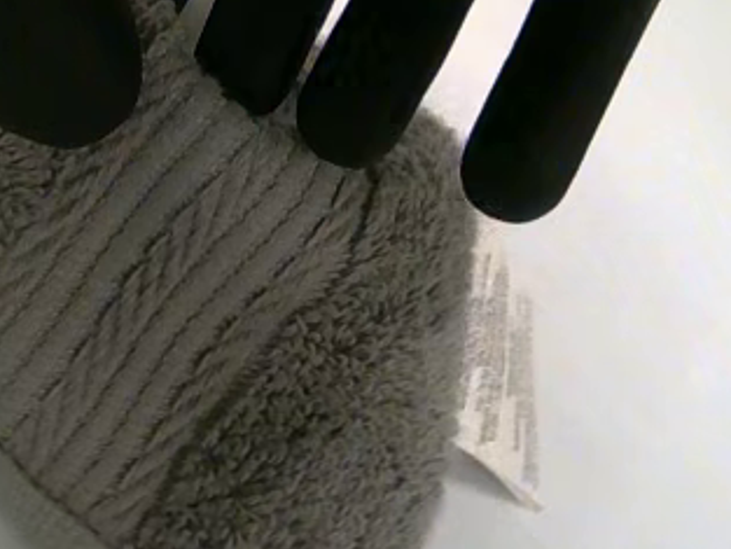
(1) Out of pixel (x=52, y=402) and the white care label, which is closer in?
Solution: Pixel (x=52, y=402)
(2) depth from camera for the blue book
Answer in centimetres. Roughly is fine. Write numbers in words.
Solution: Blue book not found
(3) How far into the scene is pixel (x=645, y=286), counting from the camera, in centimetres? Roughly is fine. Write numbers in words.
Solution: Twenty-five centimetres
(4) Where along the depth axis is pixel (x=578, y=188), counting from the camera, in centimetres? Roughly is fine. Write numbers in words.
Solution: Twenty-six centimetres
